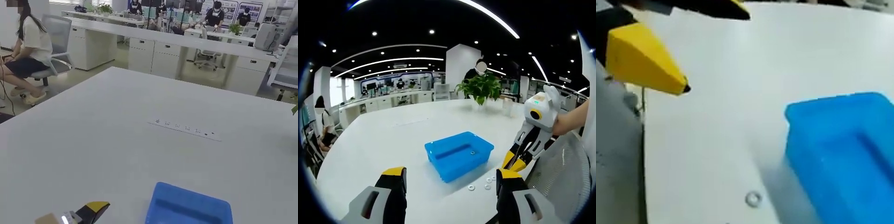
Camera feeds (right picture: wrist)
* **greater camera distance (the surface at (788,13), the surface at (851,49)):** The surface at (788,13).
* **greater camera distance (the surface at (740,102), the surface at (793,193)):** The surface at (740,102).
* **greater camera distance (the surface at (746,104), the surface at (767,211)):** The surface at (746,104).
* **sensor-to-surface at (725,173) distance:** 214 millimeters.
* **measured distance the surface at (788,13) to the surface at (725,173):** 546 millimeters.
* **distance from the surface at (851,49) to the surface at (746,104):** 305 millimeters.
* **3D distance between the surface at (767,211) and the surface at (740,102):** 147 millimeters.
